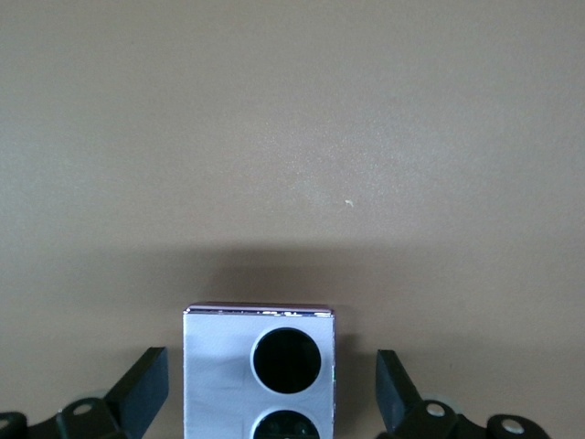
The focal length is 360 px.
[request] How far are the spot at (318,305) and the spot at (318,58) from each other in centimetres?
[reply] Approximately 12.6 centimeters.
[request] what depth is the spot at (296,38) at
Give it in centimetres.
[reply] Approximately 18.0 centimeters.
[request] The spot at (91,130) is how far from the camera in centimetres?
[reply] Approximately 18.7 centimeters.
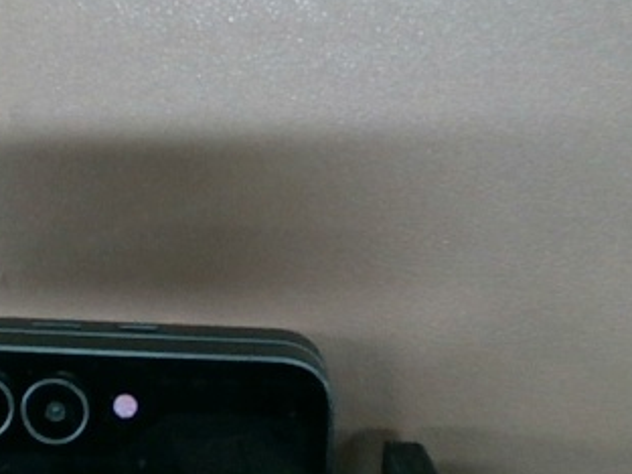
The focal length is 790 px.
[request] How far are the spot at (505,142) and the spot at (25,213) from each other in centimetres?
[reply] Approximately 8.9 centimeters.
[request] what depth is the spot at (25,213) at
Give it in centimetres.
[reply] Approximately 14.1 centimeters.
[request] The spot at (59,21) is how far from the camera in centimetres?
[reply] Approximately 13.5 centimeters.
